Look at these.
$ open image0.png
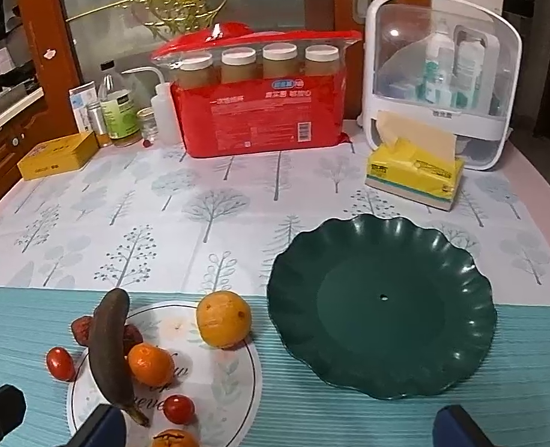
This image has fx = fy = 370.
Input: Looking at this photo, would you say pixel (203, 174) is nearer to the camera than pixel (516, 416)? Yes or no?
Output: no
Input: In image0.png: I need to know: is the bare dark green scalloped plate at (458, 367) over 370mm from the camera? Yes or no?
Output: no
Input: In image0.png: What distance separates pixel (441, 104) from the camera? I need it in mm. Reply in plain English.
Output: 530mm from the camera.
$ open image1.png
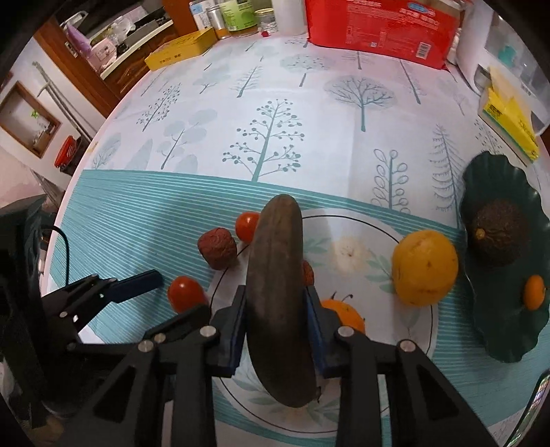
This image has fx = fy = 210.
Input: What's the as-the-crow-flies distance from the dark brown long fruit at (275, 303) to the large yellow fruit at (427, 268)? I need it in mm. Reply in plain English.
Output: Around 95mm.
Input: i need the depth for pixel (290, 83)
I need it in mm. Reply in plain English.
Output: The camera is 230mm from pixel (290, 83).
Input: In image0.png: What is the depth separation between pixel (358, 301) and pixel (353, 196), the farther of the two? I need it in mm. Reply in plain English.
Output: My estimate is 159mm.
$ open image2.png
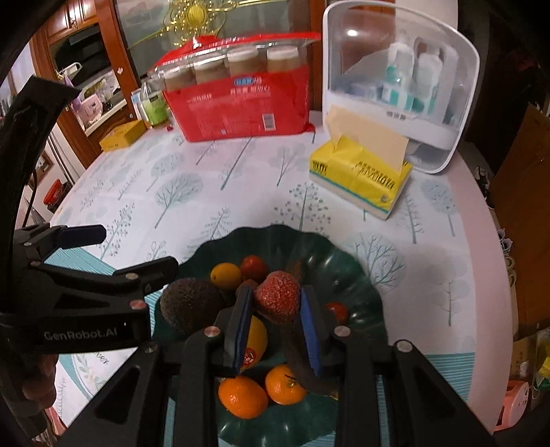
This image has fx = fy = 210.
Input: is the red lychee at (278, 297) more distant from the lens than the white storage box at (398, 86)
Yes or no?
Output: no
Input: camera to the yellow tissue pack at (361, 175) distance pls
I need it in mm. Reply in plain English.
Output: Estimated at 243mm.
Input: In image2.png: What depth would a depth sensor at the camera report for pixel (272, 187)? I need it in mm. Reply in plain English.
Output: The camera is 314mm from pixel (272, 187).
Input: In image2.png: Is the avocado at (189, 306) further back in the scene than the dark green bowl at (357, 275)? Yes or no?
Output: no
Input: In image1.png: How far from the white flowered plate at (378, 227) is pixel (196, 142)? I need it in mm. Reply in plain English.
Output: My estimate is 217mm.
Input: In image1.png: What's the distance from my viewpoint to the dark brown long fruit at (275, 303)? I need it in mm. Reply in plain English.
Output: Somewhere near 89mm.
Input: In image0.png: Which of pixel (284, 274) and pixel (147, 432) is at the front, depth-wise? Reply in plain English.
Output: Pixel (147, 432) is closer.
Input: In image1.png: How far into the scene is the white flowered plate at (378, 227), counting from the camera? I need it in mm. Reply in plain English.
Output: The depth is 161mm.
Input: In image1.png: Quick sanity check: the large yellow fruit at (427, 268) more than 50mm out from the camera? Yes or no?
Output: yes
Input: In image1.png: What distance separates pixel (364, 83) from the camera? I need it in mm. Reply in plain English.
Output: About 214mm from the camera.
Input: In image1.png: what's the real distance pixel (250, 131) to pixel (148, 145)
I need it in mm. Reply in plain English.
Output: I get 157mm.
